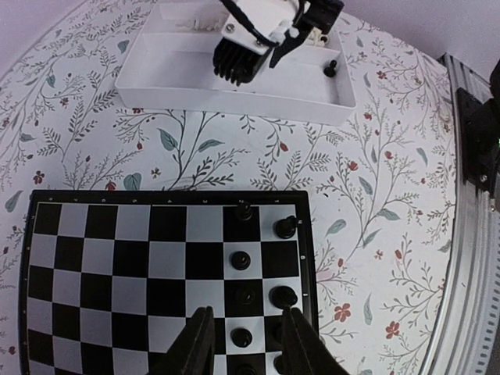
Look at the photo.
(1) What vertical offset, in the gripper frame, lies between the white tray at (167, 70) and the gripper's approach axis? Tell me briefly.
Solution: Target offset 84 mm up.
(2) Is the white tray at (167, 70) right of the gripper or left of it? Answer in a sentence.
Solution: I'd say left.
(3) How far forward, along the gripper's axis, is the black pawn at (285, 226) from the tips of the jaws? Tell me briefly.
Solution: 123 mm ahead.
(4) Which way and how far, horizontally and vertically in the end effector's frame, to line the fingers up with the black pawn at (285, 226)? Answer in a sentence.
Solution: The gripper should go 31 mm right and 42 mm down.
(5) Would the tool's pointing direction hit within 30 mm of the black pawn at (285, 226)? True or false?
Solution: false
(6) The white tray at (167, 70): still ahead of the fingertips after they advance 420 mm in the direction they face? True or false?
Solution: false
